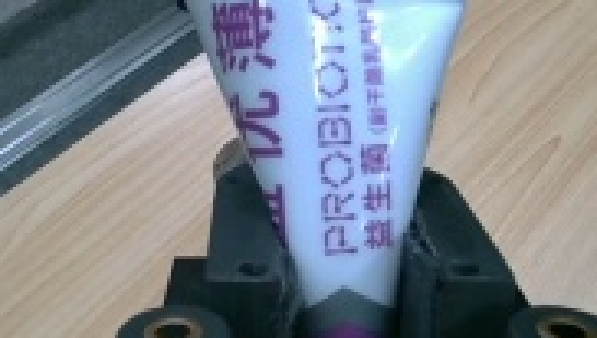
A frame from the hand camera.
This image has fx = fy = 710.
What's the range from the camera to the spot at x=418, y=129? Approximately 8.4cm.
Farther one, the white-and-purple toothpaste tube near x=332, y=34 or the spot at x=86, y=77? Probably the spot at x=86, y=77.
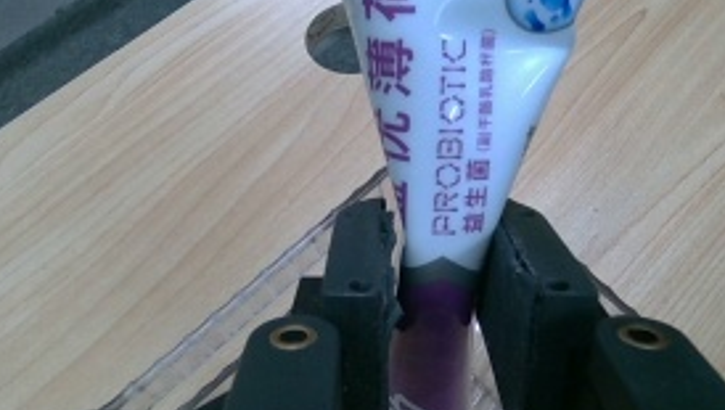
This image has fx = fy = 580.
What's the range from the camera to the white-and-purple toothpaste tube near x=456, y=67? Approximately 7.6cm.
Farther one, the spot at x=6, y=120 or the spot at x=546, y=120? Probably the spot at x=6, y=120.
